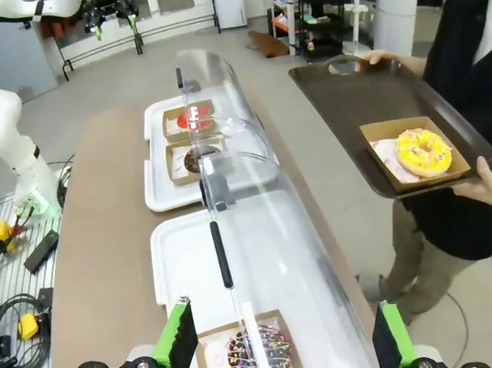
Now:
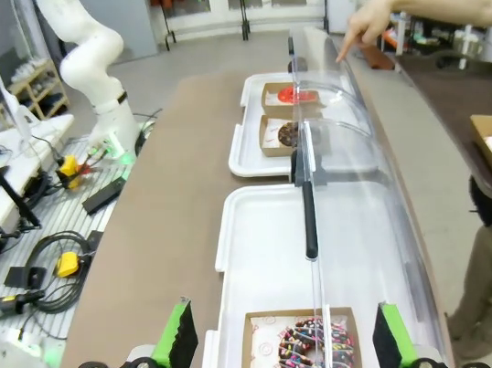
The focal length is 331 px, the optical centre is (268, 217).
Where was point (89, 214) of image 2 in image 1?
[32, 273]
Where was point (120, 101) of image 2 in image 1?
[36, 156]
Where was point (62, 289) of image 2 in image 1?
[30, 351]
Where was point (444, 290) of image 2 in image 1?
[377, 256]
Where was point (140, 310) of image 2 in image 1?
[105, 355]
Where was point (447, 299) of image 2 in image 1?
[380, 261]
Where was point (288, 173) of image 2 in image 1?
[200, 199]
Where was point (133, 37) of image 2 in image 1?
[31, 77]
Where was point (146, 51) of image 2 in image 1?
[46, 87]
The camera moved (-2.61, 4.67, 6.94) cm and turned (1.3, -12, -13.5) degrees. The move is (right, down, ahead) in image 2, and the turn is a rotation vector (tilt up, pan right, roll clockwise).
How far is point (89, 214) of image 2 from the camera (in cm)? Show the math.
Match in image 1: (32, 273)
Lens distortion: too large to triangulate
Depth by eye ≈ 84.6 cm
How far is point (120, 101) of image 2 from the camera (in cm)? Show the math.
Match in image 1: (36, 156)
Lens distortion: too large to triangulate
Depth by eye ≈ 90.5 cm
